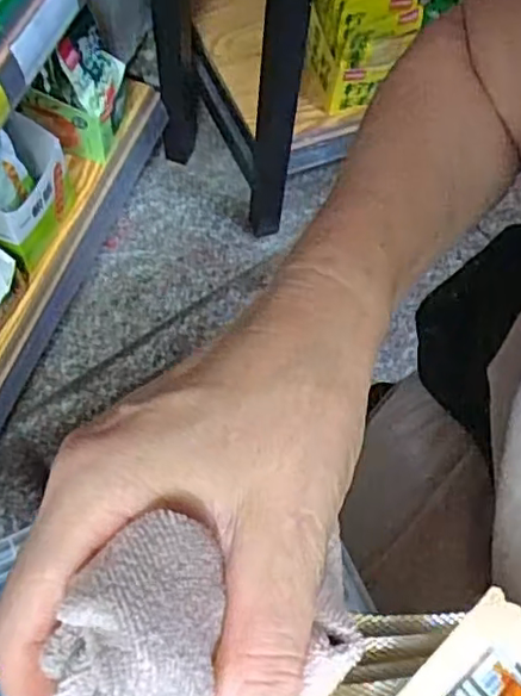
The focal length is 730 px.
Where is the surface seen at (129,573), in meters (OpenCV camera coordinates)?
(-0.029, 0.050, 0.161)

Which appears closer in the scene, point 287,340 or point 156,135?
point 287,340

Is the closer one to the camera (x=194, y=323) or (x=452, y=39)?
(x=452, y=39)

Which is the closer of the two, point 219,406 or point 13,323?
point 219,406

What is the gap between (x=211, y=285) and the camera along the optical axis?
89.8 centimetres

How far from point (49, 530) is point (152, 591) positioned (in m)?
0.035

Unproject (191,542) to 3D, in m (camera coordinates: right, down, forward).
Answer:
(-0.016, 0.046, 0.171)

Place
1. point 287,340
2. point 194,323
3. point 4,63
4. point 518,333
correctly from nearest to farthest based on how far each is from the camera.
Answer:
point 287,340
point 518,333
point 4,63
point 194,323

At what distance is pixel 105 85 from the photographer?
784mm

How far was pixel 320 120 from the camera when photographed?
867 millimetres

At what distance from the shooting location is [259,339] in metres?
0.198

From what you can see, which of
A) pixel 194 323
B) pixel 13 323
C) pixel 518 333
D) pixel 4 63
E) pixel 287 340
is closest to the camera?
pixel 287 340

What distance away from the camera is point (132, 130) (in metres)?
0.907

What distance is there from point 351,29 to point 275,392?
0.690 meters

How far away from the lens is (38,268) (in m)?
0.759

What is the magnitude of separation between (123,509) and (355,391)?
0.223ft

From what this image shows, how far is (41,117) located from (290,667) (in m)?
0.738

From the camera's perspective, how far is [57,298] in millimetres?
880

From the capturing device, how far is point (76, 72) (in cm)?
74.0

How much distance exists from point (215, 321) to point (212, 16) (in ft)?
1.332

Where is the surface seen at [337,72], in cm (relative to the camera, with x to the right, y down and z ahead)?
(8.8, -31.5, 83.4)

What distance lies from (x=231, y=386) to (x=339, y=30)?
70.1 centimetres

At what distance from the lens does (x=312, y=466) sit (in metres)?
0.184
